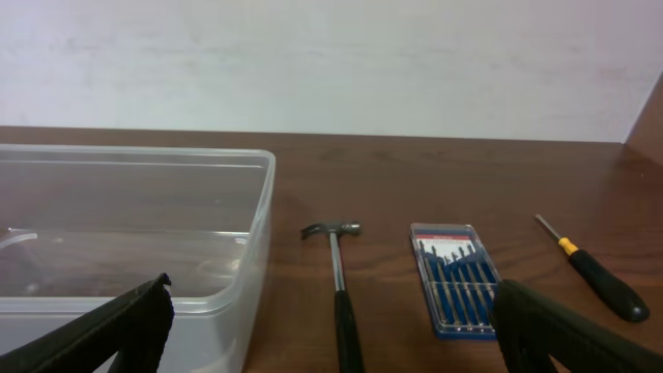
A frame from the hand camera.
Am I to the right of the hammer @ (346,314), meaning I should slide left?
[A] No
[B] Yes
A

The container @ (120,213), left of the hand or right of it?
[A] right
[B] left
B

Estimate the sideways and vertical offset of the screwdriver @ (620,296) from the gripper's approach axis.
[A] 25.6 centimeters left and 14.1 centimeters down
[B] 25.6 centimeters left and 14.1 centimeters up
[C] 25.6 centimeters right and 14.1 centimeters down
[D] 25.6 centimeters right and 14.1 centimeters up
C

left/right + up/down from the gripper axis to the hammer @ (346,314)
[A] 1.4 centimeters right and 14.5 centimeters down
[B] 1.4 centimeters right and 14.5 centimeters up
A

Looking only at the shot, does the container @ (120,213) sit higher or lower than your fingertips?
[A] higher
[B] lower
A

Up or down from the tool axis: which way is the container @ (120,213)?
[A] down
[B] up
A

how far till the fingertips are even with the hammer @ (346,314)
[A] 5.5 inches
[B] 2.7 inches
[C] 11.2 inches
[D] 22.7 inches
A

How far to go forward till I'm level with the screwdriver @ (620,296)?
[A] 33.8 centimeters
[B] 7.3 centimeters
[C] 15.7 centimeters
C

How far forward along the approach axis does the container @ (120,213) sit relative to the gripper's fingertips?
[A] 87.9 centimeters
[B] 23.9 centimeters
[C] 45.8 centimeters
B

